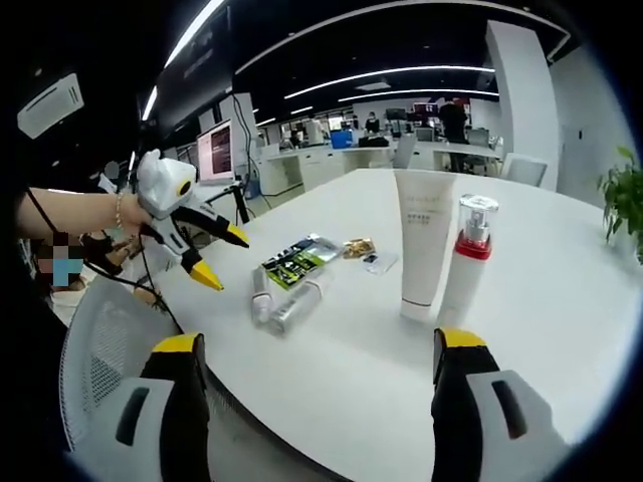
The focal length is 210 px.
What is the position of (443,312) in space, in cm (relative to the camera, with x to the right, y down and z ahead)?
(14.3, 8.1, 20.4)

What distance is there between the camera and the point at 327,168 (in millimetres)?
2860

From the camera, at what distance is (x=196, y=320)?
12.38 inches

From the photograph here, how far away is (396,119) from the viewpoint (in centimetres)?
445.6

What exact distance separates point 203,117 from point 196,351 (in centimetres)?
552.0

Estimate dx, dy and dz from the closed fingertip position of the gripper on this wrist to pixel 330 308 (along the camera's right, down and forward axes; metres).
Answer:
(0.005, 0.044, 0.176)

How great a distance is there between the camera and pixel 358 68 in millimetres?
3662

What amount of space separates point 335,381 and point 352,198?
631 mm

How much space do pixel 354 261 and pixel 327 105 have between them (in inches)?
240.28

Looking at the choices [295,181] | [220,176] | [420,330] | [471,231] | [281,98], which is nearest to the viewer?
[471,231]

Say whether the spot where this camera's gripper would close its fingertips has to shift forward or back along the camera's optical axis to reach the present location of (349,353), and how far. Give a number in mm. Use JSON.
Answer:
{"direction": "forward", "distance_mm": 101}

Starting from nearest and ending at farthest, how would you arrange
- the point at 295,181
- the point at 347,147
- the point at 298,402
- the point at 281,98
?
the point at 298,402, the point at 347,147, the point at 295,181, the point at 281,98

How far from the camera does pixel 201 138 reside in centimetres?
77.5

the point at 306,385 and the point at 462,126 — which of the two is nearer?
the point at 306,385

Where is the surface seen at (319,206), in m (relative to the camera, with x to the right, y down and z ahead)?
(0.003, -0.121, 0.717)

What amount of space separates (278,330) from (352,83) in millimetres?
6207

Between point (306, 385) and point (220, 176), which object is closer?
point (306, 385)

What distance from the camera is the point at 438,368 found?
72mm

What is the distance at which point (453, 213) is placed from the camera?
502 millimetres

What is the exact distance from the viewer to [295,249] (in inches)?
18.44

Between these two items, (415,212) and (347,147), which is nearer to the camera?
(415,212)

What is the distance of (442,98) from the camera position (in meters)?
4.052

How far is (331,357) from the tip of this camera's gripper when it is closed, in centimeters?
13.2

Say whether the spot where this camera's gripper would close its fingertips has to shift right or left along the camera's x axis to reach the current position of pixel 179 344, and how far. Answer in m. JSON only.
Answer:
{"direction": "left", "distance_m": 0.080}

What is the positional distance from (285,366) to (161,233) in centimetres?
23.6

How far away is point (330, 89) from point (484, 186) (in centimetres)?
578.5

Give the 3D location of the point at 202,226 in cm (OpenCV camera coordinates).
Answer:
(-18.0, -2.4, 29.3)
